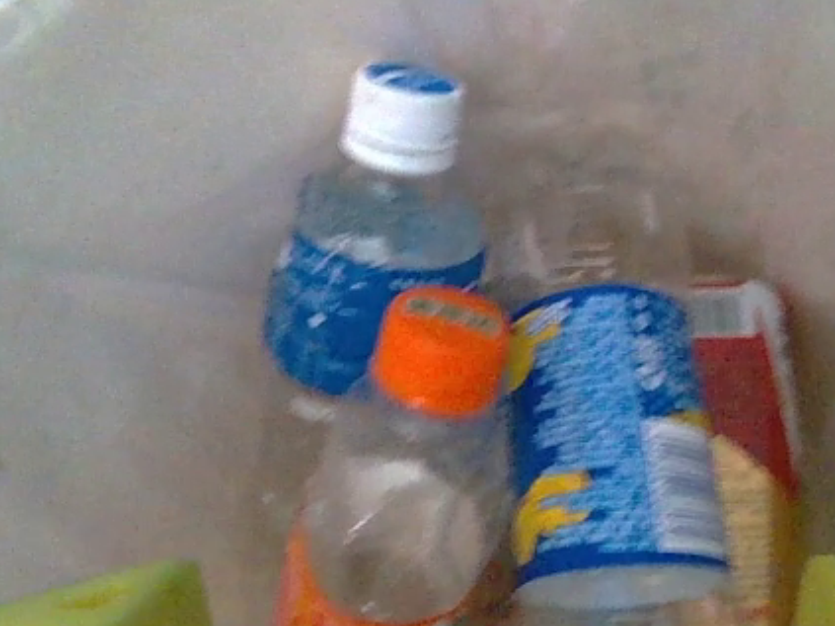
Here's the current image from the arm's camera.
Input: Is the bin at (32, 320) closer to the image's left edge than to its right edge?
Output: yes
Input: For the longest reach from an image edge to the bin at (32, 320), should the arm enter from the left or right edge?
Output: right
